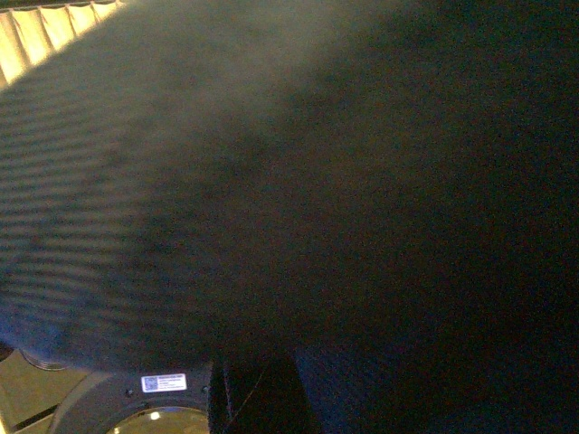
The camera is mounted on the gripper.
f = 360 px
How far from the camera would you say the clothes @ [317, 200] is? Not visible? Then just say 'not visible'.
~5.8 cm.
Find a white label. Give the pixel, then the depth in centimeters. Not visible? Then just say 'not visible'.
[164, 382], 54.2 cm
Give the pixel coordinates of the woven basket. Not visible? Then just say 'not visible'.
not visible
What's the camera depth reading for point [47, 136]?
~6.1 cm.
